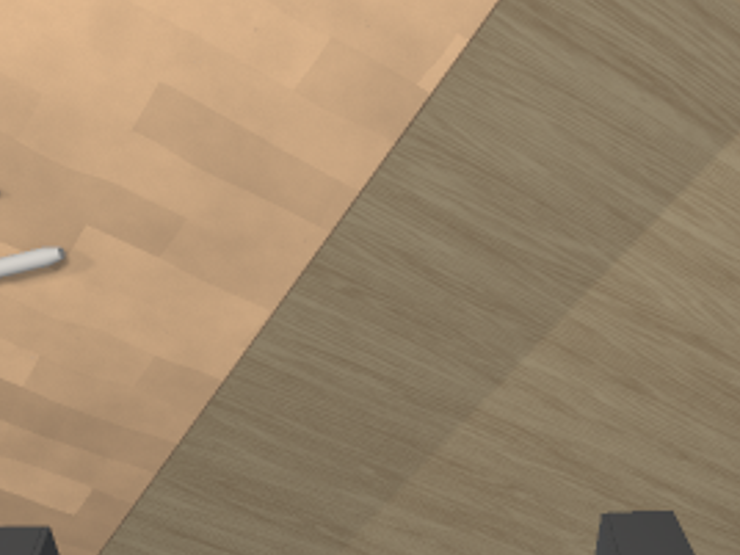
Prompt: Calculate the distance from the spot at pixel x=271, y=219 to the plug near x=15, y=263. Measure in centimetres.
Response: roughly 11.8 cm

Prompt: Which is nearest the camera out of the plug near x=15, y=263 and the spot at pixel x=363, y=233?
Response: the plug near x=15, y=263

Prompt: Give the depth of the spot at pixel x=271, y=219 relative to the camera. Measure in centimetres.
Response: roughly 42.3 cm

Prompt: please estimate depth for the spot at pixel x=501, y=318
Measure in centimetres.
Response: roughly 143.1 cm

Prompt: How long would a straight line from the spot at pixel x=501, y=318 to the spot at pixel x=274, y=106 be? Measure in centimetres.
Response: roughly 108.0 cm

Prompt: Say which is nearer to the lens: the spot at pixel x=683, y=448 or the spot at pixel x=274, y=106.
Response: the spot at pixel x=274, y=106

